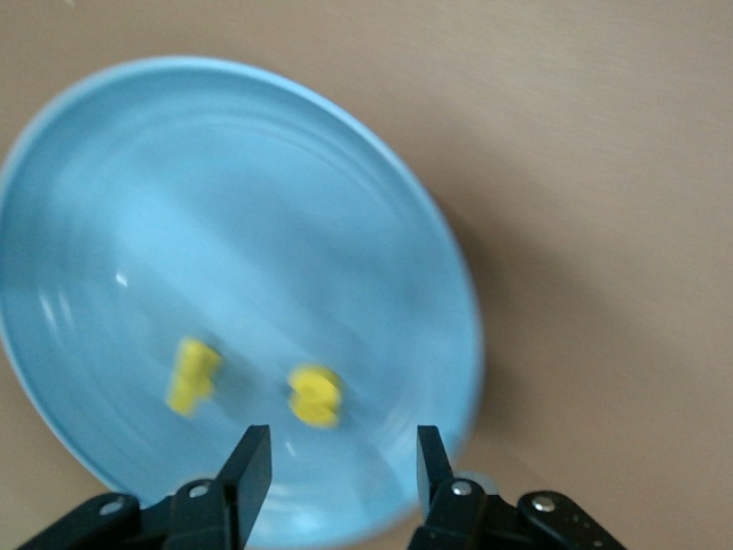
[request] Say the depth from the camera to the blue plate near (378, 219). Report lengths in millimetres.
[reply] about 160 mm
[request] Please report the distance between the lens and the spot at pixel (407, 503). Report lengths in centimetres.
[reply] about 17 cm
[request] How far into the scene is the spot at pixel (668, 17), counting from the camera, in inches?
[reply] about 5 in
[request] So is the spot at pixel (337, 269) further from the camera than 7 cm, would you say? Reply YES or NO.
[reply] YES
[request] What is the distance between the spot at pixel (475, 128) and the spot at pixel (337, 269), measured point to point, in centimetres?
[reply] about 7 cm
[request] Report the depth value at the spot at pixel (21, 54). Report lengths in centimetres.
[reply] about 18 cm
